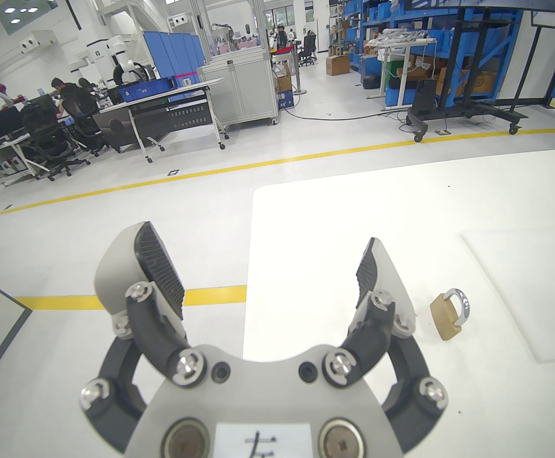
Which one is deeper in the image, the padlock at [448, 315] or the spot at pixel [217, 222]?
spot at pixel [217, 222]

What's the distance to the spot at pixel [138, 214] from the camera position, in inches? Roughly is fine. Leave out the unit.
71

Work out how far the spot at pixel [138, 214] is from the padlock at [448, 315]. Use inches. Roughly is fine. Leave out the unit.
82

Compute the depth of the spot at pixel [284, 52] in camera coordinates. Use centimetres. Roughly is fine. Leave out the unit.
326

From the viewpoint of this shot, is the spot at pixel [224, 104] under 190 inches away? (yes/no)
yes

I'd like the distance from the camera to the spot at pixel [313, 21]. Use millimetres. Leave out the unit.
5021

